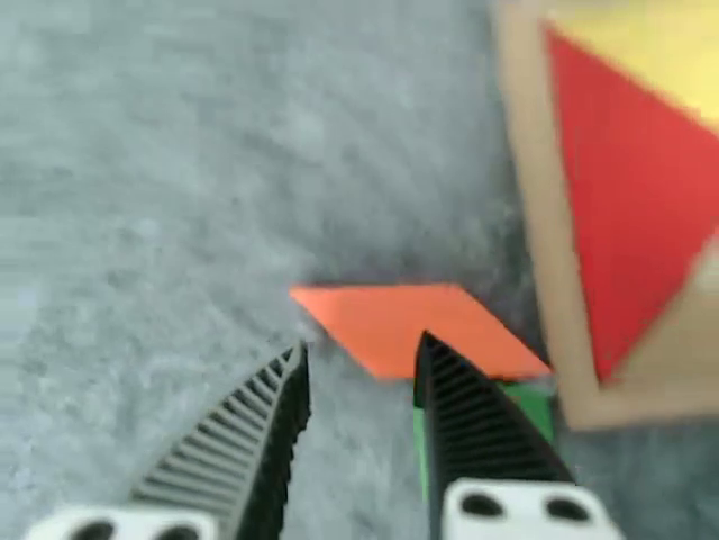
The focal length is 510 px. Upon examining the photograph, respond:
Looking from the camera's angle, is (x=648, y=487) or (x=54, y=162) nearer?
(x=648, y=487)

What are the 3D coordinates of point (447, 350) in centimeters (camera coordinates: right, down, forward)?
(2.0, 1.8, 11.4)

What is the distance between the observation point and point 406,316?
5.52 inches

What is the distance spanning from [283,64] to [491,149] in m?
0.066

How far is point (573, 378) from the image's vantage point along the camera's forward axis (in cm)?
13.5

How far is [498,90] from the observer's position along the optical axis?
0.468 feet

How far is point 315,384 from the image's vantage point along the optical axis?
153mm

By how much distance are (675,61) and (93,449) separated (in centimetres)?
20.5

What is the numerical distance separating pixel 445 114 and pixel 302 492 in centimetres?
12.0

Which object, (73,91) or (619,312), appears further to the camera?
(73,91)

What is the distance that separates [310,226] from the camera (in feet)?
0.496

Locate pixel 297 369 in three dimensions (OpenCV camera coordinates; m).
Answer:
(-0.014, 0.021, 0.111)

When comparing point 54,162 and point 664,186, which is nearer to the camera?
point 664,186

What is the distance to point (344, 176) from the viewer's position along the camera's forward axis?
0.149 m

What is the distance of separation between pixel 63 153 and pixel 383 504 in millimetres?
147

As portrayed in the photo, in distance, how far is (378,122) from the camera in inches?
5.81

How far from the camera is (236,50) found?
6.01 inches

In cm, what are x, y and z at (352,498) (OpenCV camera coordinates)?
(-0.2, 6.8, 15.3)

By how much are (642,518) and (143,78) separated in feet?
0.638

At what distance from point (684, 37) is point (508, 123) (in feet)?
0.159

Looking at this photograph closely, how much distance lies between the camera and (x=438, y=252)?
146 mm
